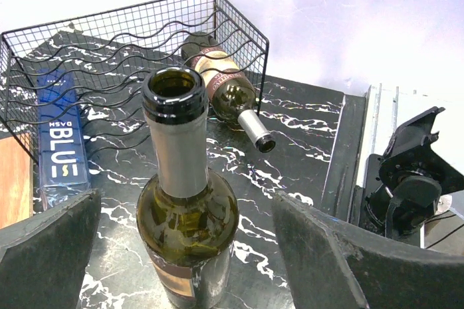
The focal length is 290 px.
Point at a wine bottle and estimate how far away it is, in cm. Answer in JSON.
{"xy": [187, 216], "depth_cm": 17.7}
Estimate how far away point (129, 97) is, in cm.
56.5
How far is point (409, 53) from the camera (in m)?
0.492
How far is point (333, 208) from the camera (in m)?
0.405
